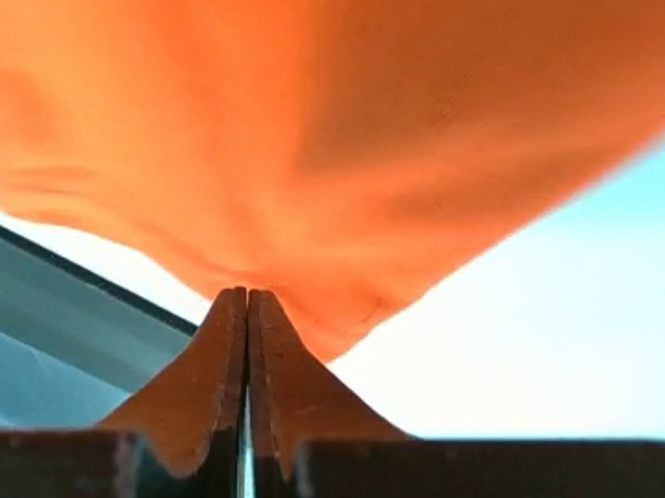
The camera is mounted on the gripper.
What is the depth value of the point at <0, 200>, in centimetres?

It's roughly 20 cm from the lens.

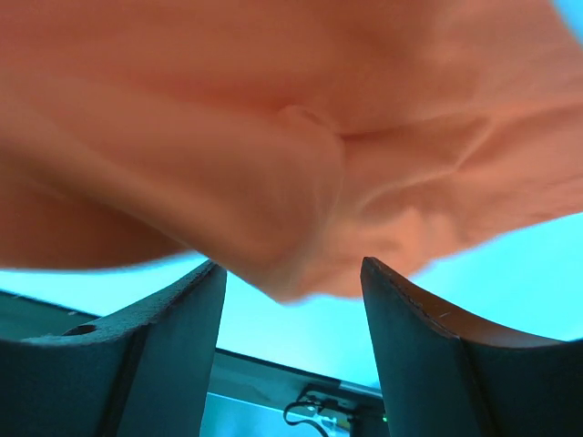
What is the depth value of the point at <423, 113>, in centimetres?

It's roughly 18 cm from the lens.

